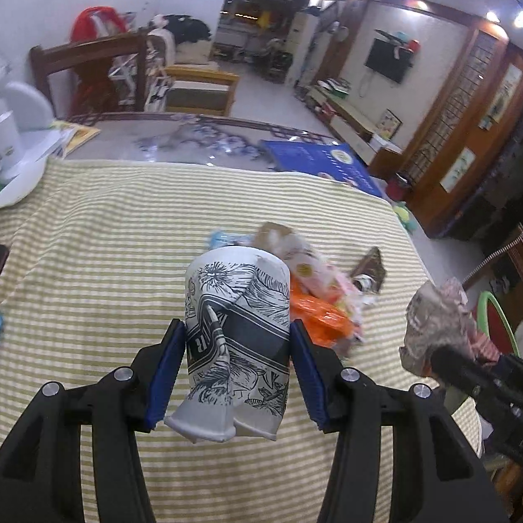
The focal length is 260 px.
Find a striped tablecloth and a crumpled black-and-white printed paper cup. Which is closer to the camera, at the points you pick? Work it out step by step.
Striped tablecloth: at (91, 242), depth ≈ 27.1 cm
Crumpled black-and-white printed paper cup: at (237, 336), depth ≈ 9.3 cm
Comparison: 9.3 < 27.1
Closer: crumpled black-and-white printed paper cup
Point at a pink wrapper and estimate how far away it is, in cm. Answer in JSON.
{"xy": [316, 274], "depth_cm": 22.2}
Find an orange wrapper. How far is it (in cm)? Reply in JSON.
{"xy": [320, 316], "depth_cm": 21.1}
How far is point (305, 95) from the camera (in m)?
3.20
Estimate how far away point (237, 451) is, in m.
0.18
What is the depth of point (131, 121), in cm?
47.1
